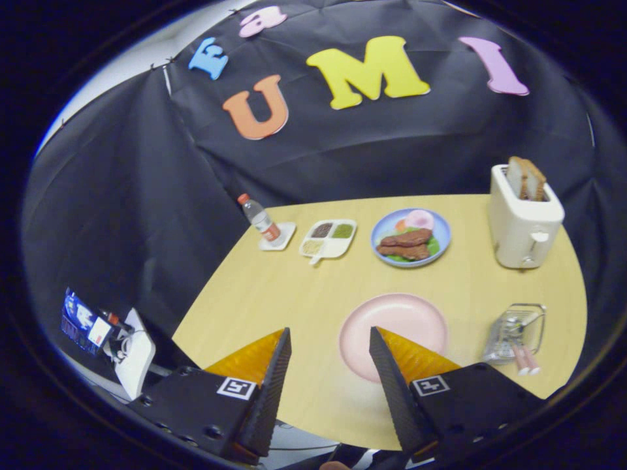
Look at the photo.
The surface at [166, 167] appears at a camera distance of 30 inches.
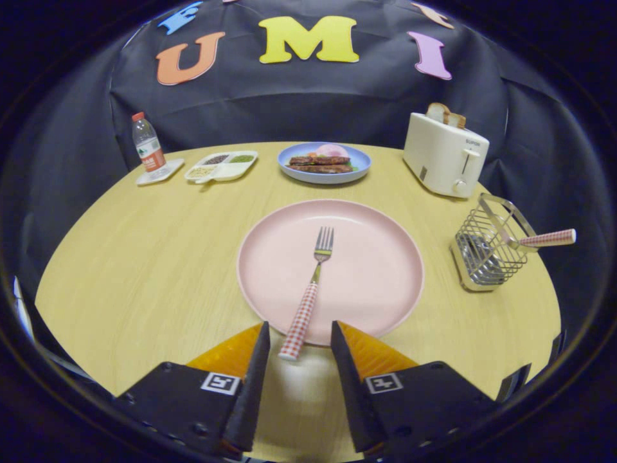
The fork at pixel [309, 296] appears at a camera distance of 7 inches.
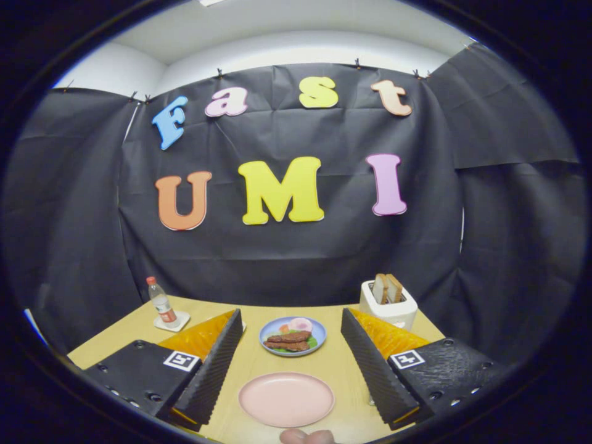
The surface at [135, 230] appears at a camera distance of 31 inches.
